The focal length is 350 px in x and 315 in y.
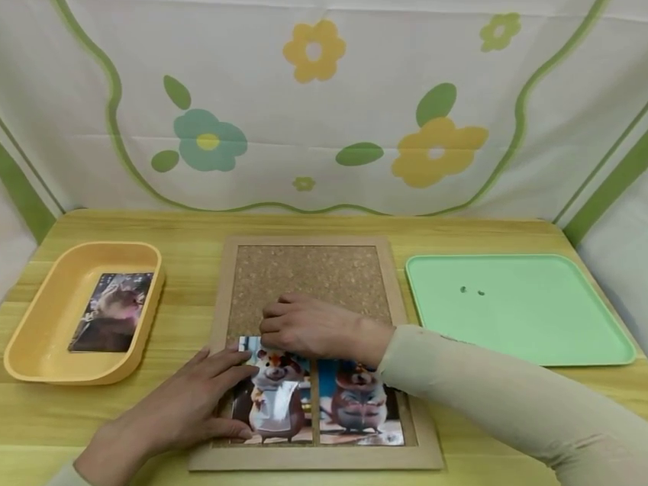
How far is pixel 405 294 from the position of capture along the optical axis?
602 mm

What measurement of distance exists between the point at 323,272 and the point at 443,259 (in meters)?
0.22

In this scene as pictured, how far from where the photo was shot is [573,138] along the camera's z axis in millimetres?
626

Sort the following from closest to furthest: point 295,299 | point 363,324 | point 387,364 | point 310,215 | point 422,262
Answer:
point 387,364
point 363,324
point 295,299
point 422,262
point 310,215

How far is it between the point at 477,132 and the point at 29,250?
2.617 feet

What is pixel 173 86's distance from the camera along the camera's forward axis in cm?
50.6

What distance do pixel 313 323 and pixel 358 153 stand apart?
0.33 meters

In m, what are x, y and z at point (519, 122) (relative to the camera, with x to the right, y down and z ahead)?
(0.308, -0.212, 0.594)

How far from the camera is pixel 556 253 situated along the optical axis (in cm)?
69.5

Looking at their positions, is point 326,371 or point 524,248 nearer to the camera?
point 326,371

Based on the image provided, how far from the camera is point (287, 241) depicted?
65.1 centimetres

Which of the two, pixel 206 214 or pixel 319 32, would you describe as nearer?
pixel 319 32

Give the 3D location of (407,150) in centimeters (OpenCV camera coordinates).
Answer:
(13.6, -16.9, 60.3)

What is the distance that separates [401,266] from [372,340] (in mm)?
246

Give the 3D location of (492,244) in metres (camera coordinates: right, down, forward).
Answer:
(0.318, 0.003, 0.701)

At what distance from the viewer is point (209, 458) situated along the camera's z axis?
1.342ft

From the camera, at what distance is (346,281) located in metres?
0.60

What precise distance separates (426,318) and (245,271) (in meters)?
0.31

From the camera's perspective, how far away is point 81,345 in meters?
0.49

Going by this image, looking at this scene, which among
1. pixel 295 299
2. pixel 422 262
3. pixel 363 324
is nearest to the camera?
pixel 363 324

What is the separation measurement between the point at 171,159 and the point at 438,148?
1.490ft

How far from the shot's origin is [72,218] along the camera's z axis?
0.68 metres

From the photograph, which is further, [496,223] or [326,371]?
[496,223]
